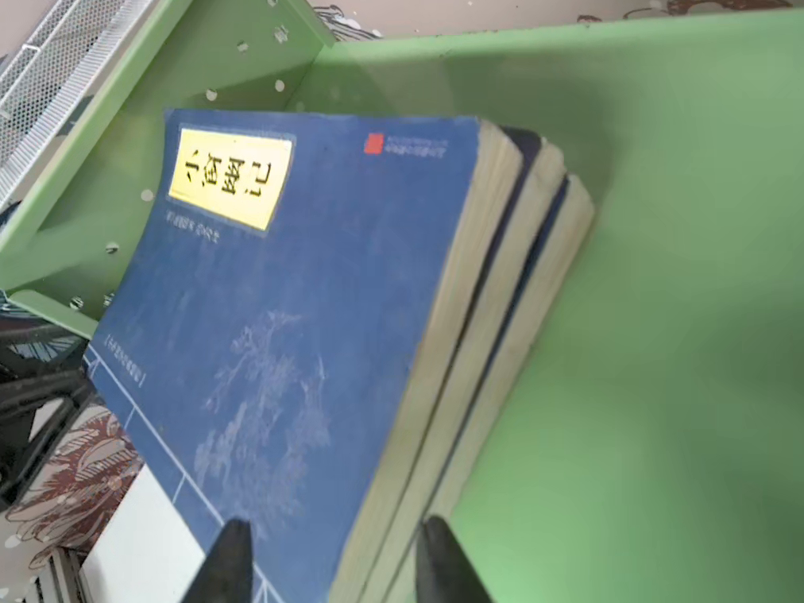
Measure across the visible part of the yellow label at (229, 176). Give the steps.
Real size ≈ 3.0 cm
Edges: (221, 216), (238, 134)
Size in pixels = √((238 − 221)² + (216 − 134)²) = 84 px
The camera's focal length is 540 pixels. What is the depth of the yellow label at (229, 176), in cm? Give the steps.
Distance from the camera = focal length × real size / size in pixels = 540 × 3.0 / 84 = 19.3 cm
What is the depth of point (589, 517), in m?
0.122
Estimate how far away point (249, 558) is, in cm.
9.1
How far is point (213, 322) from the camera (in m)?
0.187
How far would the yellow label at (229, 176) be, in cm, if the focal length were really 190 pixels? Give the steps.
Distance from the camera = focal length × real size / size in pixels = 190 × 3.0 / 84 = 6.8 cm
